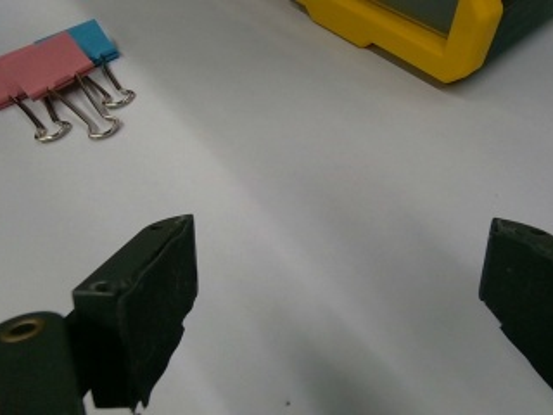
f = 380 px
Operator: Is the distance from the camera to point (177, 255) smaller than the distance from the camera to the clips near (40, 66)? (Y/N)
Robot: Y
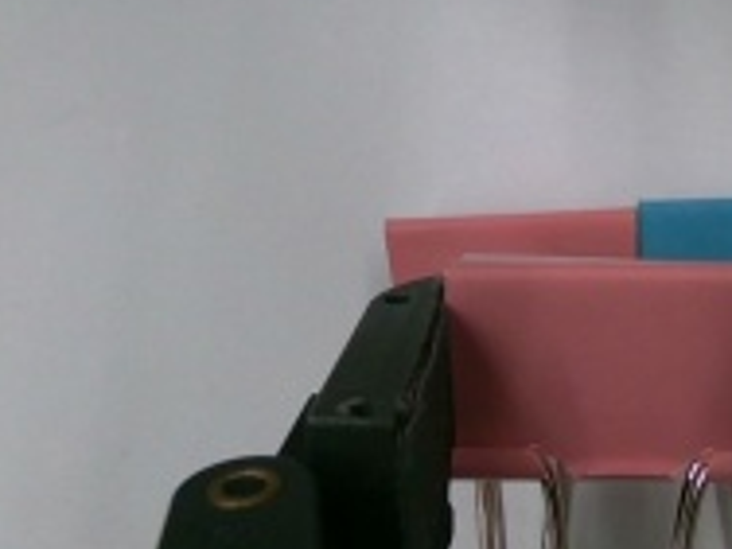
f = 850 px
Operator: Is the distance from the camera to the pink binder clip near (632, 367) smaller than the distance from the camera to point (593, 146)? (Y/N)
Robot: Y
